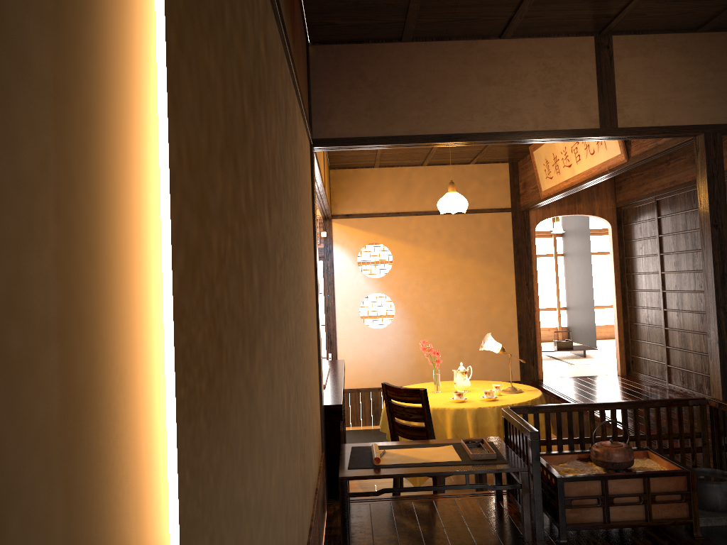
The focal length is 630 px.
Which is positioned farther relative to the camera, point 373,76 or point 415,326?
point 415,326

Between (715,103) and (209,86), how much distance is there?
3627 millimetres

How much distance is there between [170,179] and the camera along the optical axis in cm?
66

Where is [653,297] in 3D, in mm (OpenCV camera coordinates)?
(3157, 473, 6852)

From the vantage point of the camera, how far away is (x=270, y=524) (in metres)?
1.30

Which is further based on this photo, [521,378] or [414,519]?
[521,378]

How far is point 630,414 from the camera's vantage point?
5420mm

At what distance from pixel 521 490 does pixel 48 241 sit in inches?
111

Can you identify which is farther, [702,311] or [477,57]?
[702,311]

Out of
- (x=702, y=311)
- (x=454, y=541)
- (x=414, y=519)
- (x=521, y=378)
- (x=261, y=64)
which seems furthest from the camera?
(x=521, y=378)

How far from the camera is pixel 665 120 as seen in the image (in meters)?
3.63

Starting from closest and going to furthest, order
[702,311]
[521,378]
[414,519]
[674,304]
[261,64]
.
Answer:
[261,64] < [414,519] < [702,311] < [674,304] < [521,378]

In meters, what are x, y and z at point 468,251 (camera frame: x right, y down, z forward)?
(1.24, -0.03, 7.48)

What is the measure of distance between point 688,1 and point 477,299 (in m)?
4.59

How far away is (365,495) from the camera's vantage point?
289 centimetres

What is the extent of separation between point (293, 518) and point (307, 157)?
6.12 ft

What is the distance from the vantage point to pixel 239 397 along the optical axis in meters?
1.01

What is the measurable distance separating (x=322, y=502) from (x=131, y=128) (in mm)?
2712

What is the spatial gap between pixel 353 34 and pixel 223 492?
307 centimetres

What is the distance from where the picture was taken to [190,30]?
0.78m

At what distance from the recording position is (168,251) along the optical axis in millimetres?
3596

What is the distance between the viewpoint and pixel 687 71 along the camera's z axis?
12.0 feet

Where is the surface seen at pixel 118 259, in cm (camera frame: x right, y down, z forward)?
(-26, 1, 68)
